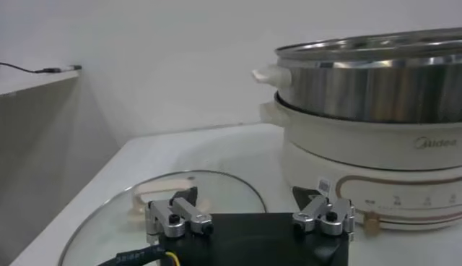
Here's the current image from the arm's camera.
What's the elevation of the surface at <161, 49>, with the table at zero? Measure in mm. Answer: 233
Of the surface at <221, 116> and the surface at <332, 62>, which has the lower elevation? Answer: surface at <221, 116>
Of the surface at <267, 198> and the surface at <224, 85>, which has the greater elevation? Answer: surface at <224, 85>
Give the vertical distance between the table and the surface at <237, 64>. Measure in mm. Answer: 173
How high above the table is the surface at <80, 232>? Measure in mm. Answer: 0
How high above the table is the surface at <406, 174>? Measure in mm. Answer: 88
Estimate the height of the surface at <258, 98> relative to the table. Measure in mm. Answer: 72
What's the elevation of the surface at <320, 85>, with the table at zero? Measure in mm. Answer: 184
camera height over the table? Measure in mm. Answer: 246
